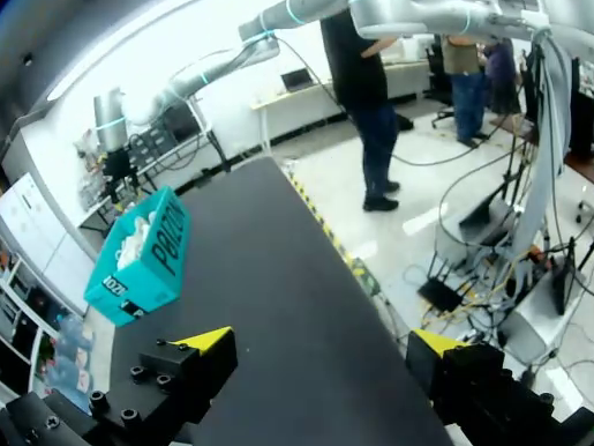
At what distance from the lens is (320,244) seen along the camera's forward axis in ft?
1.77

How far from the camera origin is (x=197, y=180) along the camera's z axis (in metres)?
2.99

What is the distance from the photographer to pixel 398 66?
244.9 centimetres

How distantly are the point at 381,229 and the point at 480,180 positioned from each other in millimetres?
1067

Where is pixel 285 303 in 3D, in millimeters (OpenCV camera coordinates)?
(-24, 153, 449)

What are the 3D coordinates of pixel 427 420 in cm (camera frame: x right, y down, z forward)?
(16.7, 26.3, 21.0)

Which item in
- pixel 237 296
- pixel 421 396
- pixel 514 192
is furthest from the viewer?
pixel 514 192

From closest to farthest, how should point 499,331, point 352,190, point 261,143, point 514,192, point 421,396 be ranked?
point 421,396 < point 499,331 < point 514,192 < point 352,190 < point 261,143

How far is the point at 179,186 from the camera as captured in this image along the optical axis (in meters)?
3.23

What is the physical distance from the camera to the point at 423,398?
23.6 cm

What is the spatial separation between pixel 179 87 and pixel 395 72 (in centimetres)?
379.4

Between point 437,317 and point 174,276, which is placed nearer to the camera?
point 174,276

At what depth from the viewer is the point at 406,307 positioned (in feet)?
3.25

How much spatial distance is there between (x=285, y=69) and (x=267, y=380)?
3295 millimetres

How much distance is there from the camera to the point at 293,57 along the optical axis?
266.4cm

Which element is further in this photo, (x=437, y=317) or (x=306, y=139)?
(x=306, y=139)

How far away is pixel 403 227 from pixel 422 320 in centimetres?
78.1

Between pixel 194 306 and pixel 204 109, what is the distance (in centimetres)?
292.5

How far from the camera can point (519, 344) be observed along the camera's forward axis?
0.55 metres

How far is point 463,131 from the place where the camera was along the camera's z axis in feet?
6.53

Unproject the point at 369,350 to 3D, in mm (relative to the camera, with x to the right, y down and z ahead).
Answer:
(108, 196, 325)

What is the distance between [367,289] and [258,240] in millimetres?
840

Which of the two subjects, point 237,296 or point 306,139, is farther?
point 306,139
